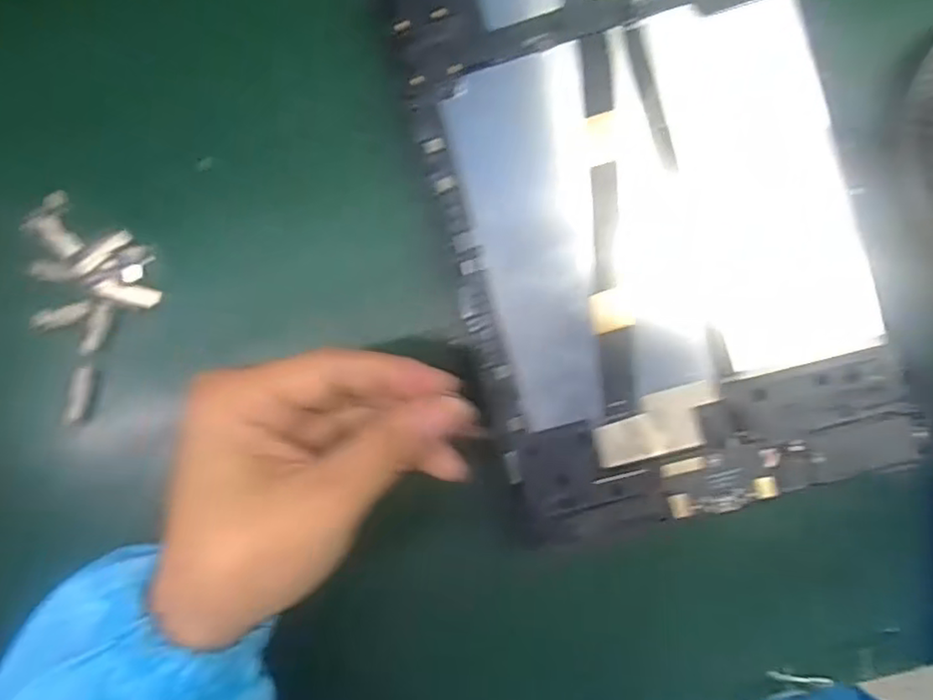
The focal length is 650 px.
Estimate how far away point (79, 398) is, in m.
0.29
